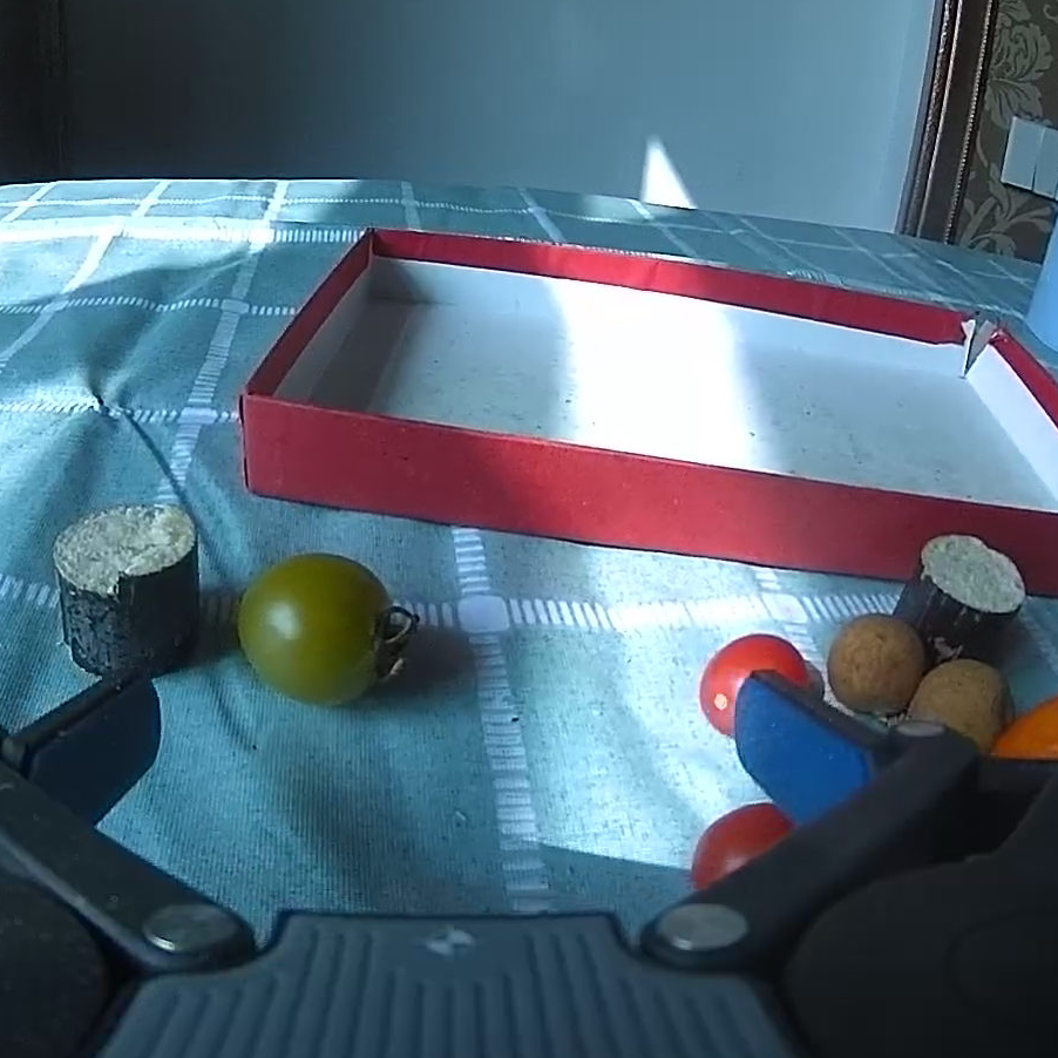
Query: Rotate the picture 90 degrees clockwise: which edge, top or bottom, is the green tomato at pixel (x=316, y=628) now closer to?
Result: top
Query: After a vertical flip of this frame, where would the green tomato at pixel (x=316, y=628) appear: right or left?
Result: left
